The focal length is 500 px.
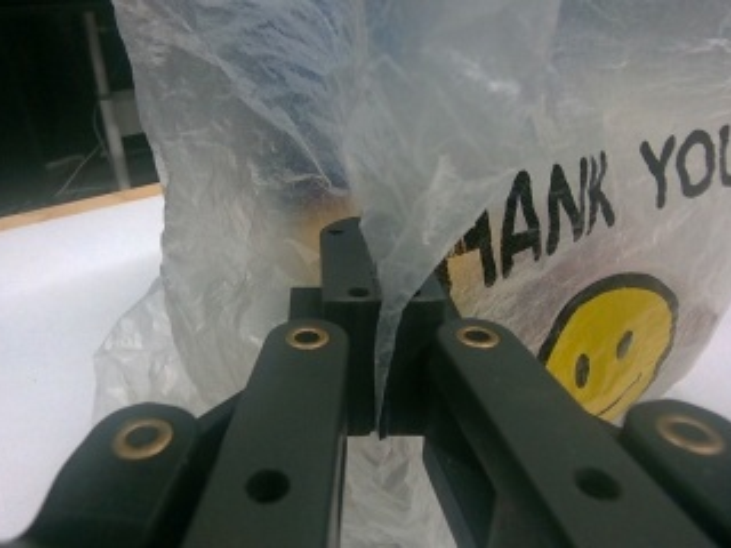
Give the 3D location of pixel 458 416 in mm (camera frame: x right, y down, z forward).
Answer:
(13, 20, 71)

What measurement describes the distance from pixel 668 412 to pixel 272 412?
5.0cm

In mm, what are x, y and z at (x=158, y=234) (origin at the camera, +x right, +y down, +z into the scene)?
(-162, -31, 376)

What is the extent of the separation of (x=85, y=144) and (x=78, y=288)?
4.977ft

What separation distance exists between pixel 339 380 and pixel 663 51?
126mm

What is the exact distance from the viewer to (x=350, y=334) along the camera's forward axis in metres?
0.087

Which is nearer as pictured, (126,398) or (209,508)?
(209,508)

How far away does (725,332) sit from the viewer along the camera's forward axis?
1.120 ft

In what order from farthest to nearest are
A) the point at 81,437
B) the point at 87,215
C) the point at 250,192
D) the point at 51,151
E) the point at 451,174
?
the point at 51,151
the point at 87,215
the point at 81,437
the point at 250,192
the point at 451,174

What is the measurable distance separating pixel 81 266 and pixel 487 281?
1.016ft

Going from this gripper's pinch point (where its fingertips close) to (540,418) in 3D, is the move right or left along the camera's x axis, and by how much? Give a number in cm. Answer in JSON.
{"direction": "right", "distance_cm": 2.0}

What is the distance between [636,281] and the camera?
17.0cm

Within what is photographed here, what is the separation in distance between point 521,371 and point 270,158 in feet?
0.361

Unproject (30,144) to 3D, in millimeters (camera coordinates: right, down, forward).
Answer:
(-1025, -396, 1436)

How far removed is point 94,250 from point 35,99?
1.422 meters

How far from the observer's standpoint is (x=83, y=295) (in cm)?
31.1

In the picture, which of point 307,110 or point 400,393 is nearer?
point 400,393

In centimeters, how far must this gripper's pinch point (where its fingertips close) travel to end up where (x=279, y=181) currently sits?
6.1

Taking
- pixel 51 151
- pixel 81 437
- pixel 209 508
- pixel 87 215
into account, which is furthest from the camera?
pixel 51 151

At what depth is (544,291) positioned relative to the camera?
0.146 m

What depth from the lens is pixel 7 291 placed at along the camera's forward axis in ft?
0.997

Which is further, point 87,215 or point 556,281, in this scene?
point 87,215

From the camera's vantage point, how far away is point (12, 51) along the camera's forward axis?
1.332m

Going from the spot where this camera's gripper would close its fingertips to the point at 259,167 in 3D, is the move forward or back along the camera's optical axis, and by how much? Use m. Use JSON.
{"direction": "forward", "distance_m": 0.044}

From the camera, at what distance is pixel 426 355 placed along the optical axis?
88 millimetres

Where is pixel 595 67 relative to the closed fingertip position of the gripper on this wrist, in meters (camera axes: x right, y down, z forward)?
(0.054, -0.052, 0.012)

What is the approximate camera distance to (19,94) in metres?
1.357
